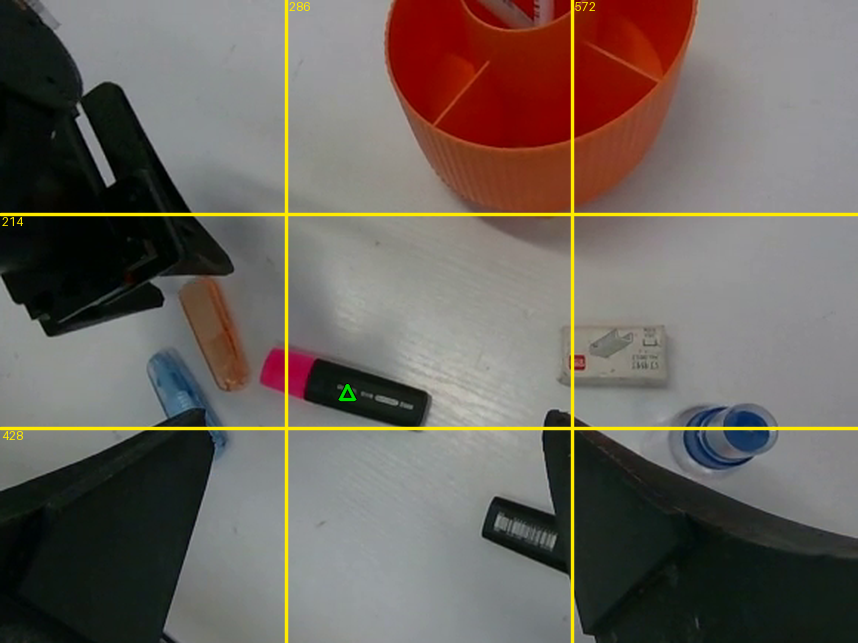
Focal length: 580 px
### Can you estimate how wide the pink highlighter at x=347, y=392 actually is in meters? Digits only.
0.026

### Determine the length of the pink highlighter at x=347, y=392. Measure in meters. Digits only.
0.109

